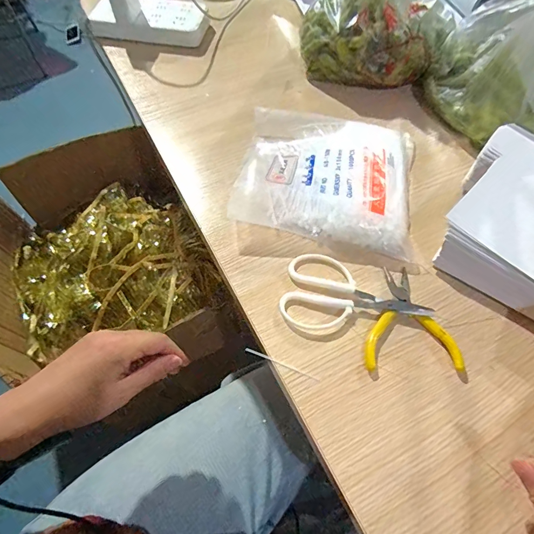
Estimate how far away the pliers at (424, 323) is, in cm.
35.9
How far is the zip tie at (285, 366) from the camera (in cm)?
33.7
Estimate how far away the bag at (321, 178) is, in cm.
43.8
